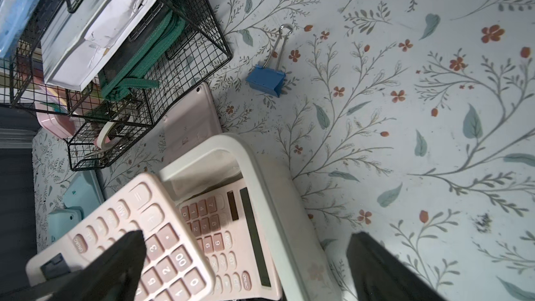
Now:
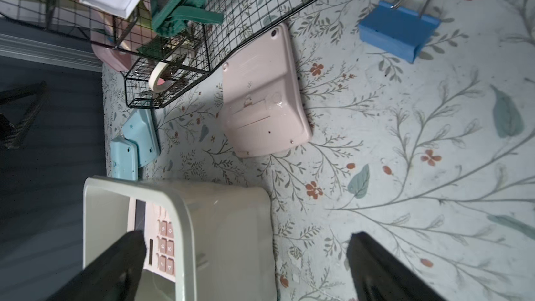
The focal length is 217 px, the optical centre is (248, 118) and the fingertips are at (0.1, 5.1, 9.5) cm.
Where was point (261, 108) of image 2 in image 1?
[195, 142]
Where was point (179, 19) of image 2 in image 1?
[124, 87]
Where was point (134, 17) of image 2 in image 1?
[88, 90]
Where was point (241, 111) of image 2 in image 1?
[180, 148]
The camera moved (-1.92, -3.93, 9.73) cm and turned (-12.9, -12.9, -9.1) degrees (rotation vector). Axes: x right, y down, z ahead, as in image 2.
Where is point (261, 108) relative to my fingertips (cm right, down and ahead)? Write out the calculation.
In image 1: (195, 142)
Lens distortion: small, but non-square pixels can throw off triangulation
Depth by eye ~ 25.5 cm
Right of the camera = (x - centre x) * depth / focal length = (261 - 248) * 25.5 / 217 = 1.5 cm
Down from the camera = (y - centre y) * depth / focal length = (108 - 118) * 25.5 / 217 = -1.2 cm
From the fingertips = (right, down, depth) - fingertips = (1.5, -1.2, 25.5) - (0.1, 5.1, 9.5) = (1.4, -6.3, 16.0) cm
Is that point where the fingertips would close? no
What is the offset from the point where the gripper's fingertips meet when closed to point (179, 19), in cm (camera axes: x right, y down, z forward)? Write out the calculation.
In image 1: (124, 87)
Lens distortion: small
Without the rotation = (124, 87) rotated by (12.9, 12.9, 9.1) degrees = (186, 25)
Disparity in x = 186 - 179 = 7 px, too small to triangulate
Depth by eye ~ 24.7 cm
Right of the camera ~ -7.8 cm
Down from the camera ~ -10.5 cm
From the fingertips = (right, down, depth) - fingertips = (-7.8, -10.5, 24.7) - (0.1, 5.1, 9.5) = (-7.9, -15.6, 15.2) cm
Is that point where the fingertips would close? no
